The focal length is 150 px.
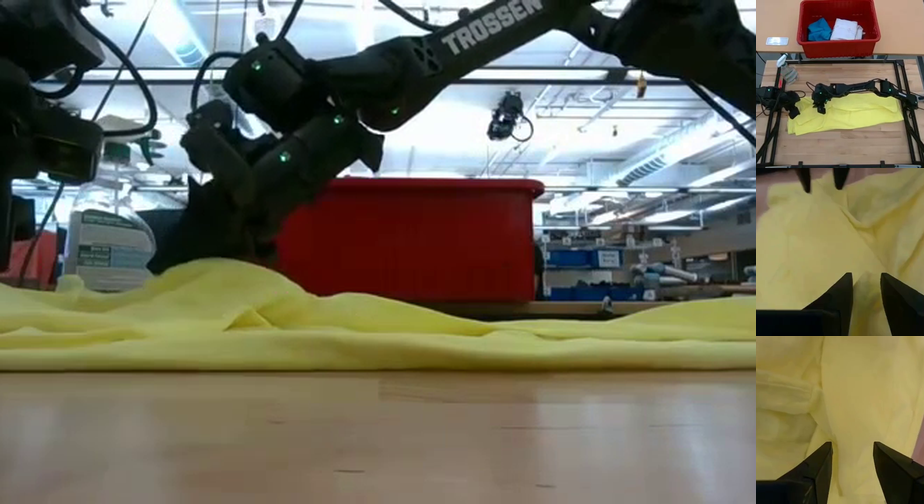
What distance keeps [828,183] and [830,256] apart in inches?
5.21

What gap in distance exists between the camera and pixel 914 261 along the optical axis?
15.5cm

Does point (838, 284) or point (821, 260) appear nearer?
point (838, 284)

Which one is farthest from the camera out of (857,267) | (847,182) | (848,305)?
(847,182)

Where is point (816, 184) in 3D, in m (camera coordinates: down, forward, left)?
(-0.115, 0.259, 0.039)

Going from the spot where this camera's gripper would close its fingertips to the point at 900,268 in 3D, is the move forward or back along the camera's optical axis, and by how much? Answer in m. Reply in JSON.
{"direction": "forward", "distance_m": 0.044}

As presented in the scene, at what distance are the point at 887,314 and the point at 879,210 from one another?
14.0 cm

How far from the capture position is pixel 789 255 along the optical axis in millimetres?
206

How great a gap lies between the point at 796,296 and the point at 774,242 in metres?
0.089

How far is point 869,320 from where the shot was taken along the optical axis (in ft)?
0.466

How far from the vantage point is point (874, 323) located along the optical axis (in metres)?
0.140

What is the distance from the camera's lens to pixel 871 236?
186 mm

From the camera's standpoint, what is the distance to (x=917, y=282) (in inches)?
5.70

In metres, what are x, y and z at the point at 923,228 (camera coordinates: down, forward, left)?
(-0.026, 0.162, -0.093)

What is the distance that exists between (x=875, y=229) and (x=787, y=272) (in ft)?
0.414

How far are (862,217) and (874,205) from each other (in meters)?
0.023

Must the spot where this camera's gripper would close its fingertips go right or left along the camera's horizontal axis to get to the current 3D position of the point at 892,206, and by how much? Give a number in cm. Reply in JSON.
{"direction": "right", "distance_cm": 4.8}

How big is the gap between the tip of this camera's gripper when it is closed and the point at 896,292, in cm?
3.8

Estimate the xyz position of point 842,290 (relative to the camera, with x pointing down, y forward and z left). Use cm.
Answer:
(1.9, 7.5, -0.1)

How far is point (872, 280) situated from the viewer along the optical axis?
0.519 feet

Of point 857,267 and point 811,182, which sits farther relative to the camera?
point 811,182

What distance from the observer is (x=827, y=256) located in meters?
0.191

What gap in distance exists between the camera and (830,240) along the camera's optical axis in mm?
200

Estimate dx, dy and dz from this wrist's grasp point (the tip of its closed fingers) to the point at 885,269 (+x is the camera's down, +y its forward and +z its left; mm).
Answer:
(0, 52, -32)

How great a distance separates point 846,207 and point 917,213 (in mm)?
92

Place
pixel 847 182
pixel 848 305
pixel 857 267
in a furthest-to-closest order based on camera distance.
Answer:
pixel 847 182
pixel 857 267
pixel 848 305

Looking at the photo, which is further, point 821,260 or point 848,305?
point 821,260
